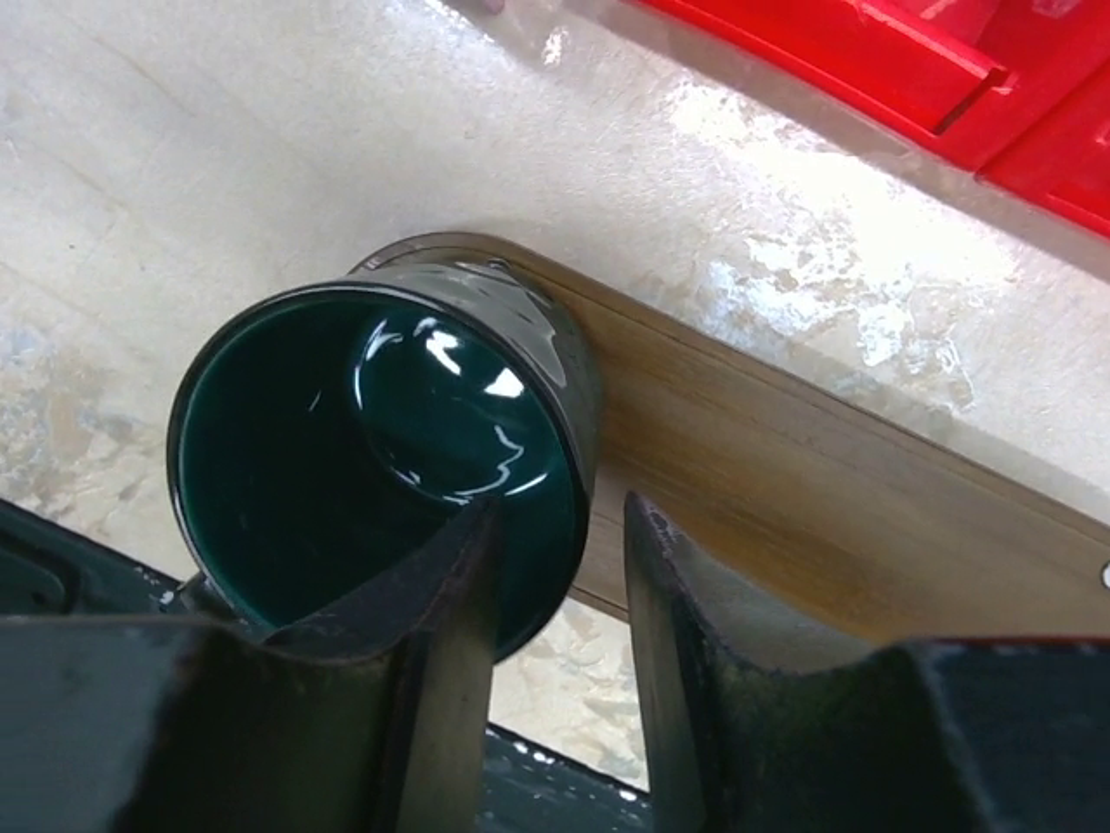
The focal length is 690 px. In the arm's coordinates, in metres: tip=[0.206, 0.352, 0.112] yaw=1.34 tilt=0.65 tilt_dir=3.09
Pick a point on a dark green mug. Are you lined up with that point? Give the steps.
Dark green mug: at (384, 469)
Going straight down, the gripper lands at: (594, 429)
Gap right in the image ≈ -0.060 m
Gap up in the image ≈ -0.008 m
Image right, in the arm's axes = (cos(yaw), sin(yaw)) = (cos(1.34), sin(1.34)) = (0.229, 0.973)
Image up, in the arm's axes = (-sin(yaw), cos(yaw)) = (-0.973, 0.229)
Move = gap right × image right + gap up × image up = -0.060 × (0.229, 0.973) + (-0.008) × (-0.973, 0.229) = (-0.006, -0.060) m
Goal = tip + move = (0.206, 0.352) + (-0.006, -0.060) = (0.200, 0.292) m
Distance to move = √((-0.006)² + (-0.060)²) = 0.060 m
Lined up (within 0.02 m)? 0.060 ≥ 0.02, so no
